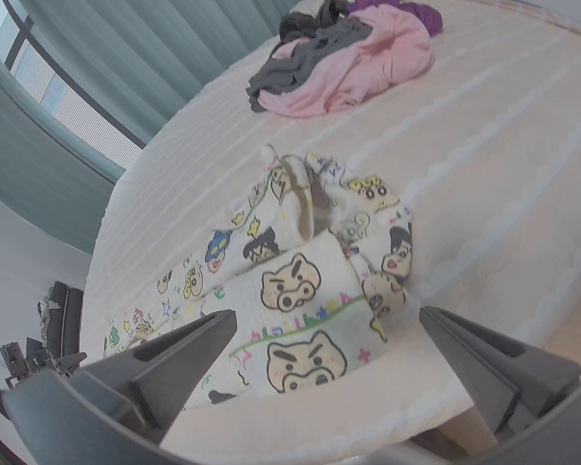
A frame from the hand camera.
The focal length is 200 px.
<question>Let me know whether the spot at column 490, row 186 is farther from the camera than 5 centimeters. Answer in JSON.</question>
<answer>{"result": true}</answer>
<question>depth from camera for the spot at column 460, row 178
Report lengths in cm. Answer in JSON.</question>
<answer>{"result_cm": 14.3}</answer>
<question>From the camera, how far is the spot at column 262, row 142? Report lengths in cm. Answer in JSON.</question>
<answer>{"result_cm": 33.1}</answer>
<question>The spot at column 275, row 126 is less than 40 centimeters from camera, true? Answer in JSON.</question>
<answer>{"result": true}</answer>
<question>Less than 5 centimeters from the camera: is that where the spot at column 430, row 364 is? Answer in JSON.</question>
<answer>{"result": false}</answer>
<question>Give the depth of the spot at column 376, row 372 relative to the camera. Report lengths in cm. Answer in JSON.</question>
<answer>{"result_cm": 12.9}</answer>
